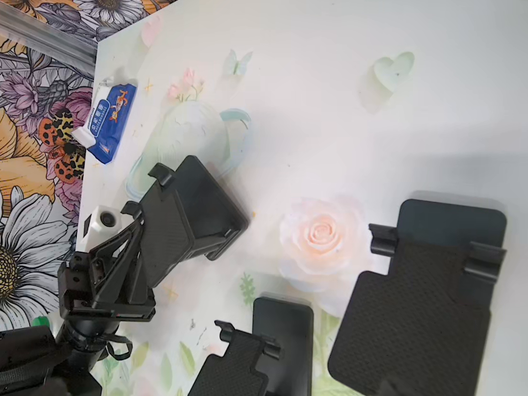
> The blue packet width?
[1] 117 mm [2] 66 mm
2
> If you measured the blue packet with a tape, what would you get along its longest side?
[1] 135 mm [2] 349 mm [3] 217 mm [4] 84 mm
1
